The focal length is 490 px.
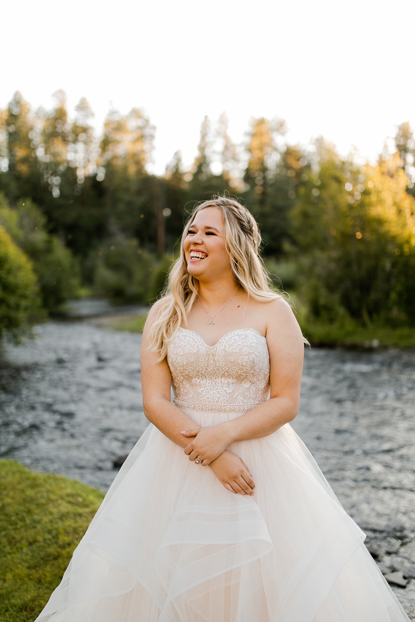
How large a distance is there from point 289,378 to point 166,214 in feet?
132

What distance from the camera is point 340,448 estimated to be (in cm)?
785

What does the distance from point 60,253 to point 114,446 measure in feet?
77.4

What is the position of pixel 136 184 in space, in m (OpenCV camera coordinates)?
(-5.95, -10.69, 40.94)

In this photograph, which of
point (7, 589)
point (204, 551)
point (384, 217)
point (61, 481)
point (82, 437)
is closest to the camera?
point (204, 551)

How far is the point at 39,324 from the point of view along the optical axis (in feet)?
70.1

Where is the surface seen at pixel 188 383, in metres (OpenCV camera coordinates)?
(-0.11, 0.42, 2.80)

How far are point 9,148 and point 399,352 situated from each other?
31654 millimetres

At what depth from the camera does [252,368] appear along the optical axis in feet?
8.65

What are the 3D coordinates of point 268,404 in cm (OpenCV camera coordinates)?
(32, 50, 258)

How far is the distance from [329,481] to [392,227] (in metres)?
14.3

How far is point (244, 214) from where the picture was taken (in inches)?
115

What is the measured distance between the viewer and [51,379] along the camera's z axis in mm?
13143

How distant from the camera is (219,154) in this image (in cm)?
4803

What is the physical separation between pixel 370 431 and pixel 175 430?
23.0 ft

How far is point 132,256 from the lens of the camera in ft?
113

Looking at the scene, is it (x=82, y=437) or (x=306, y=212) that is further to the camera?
(x=306, y=212)

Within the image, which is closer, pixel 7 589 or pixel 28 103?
pixel 7 589

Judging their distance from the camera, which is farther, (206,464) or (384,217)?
(384,217)

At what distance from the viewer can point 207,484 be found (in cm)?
250

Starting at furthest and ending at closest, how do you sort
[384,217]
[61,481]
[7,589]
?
[384,217] → [61,481] → [7,589]

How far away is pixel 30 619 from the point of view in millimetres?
3109

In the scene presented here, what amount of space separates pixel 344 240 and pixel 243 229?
1757 centimetres
